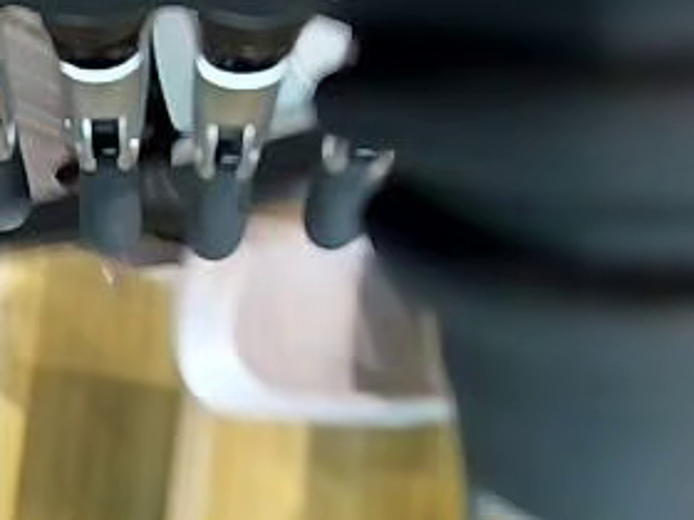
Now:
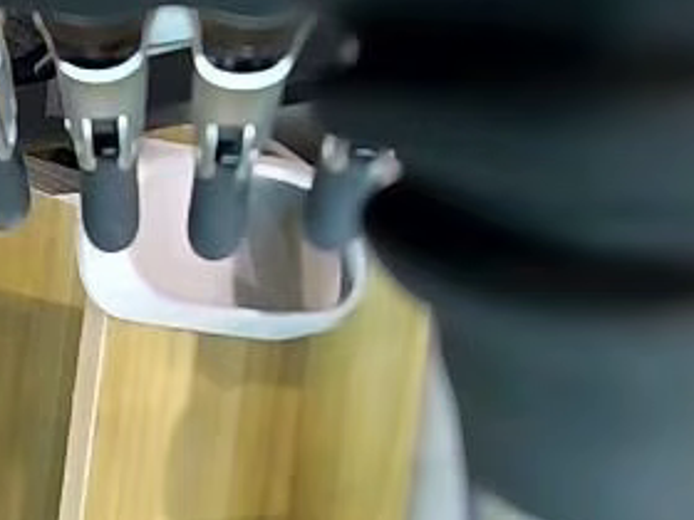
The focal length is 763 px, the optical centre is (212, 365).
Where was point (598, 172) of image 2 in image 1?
on the gripper
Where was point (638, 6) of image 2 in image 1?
on the gripper
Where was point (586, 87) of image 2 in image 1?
on the gripper
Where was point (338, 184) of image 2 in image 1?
on the gripper
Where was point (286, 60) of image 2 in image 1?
on the gripper
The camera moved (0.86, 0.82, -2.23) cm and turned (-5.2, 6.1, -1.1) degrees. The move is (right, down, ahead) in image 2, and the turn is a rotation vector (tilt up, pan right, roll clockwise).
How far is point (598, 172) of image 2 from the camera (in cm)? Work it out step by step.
Match in image 1: it moves with the camera, so can't triangulate
Depth ~ 5.1 cm
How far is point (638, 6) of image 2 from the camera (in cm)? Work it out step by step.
Match in image 1: it moves with the camera, so can't triangulate
Depth ~ 4.6 cm
